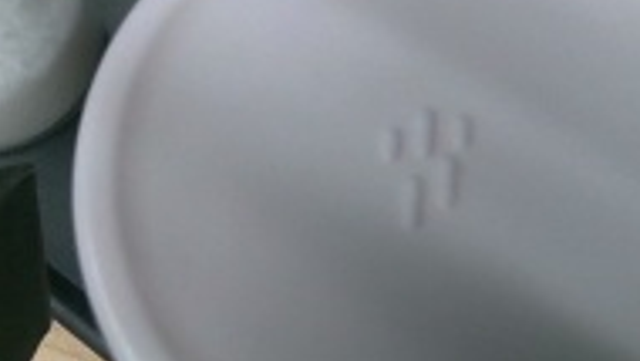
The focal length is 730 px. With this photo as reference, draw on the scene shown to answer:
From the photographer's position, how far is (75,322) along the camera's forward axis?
0.193m

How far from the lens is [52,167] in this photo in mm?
202

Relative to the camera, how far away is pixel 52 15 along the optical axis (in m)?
0.161

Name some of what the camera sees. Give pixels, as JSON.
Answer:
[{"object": "flat white plastic lid", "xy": [436, 190]}]

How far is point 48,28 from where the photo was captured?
0.161 meters

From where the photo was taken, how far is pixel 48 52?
166mm

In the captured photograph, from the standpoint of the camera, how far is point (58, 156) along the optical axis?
0.663 feet
